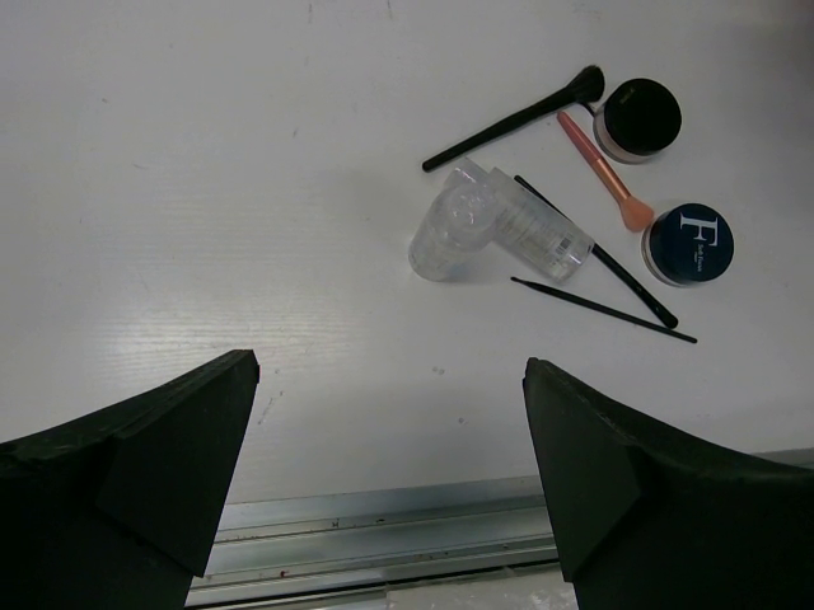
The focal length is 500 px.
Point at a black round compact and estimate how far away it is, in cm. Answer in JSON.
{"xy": [637, 121], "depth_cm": 39.2}
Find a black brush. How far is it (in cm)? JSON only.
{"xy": [586, 88], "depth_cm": 41.2}
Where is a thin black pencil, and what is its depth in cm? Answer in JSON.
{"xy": [543, 289], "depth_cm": 38.9}
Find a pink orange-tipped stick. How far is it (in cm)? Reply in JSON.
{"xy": [637, 215], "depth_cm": 40.2}
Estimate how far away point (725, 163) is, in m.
0.43
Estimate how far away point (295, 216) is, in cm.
37.3
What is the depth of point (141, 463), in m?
0.08
